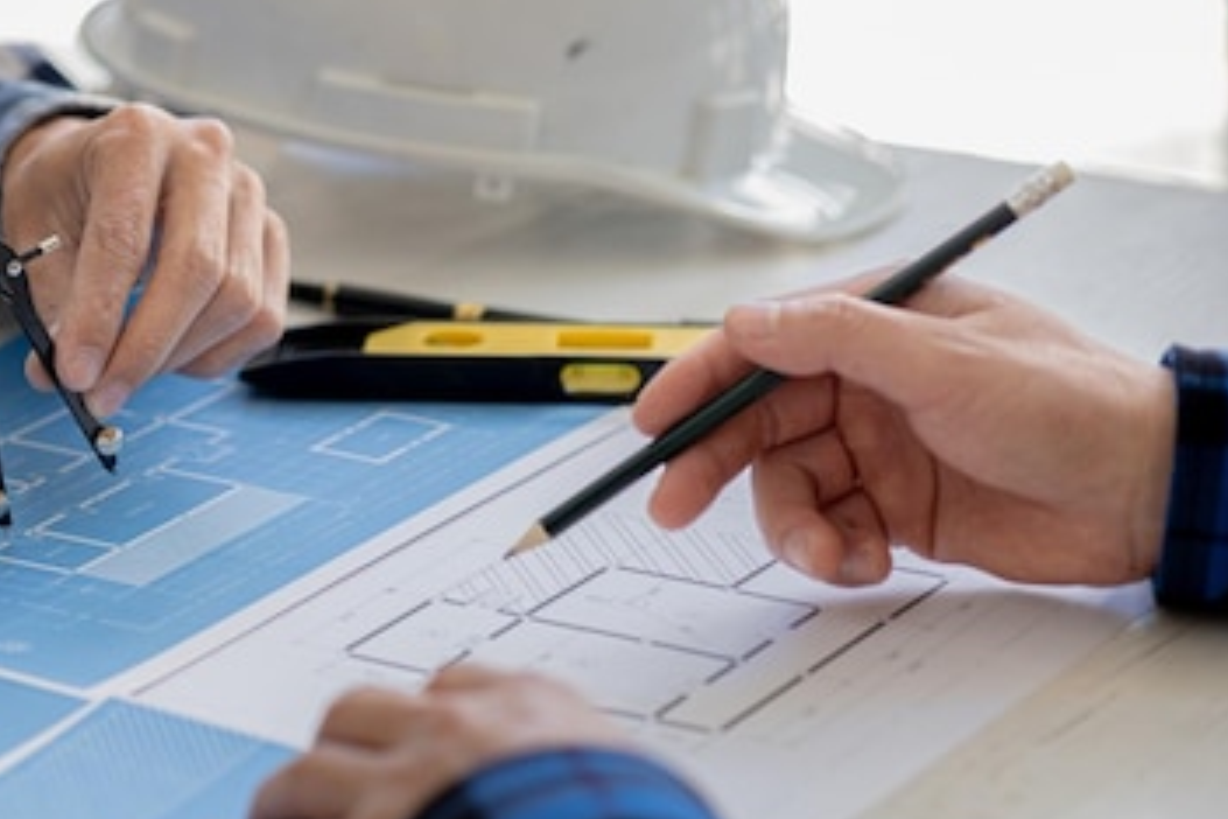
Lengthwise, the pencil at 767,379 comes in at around 19 cm.
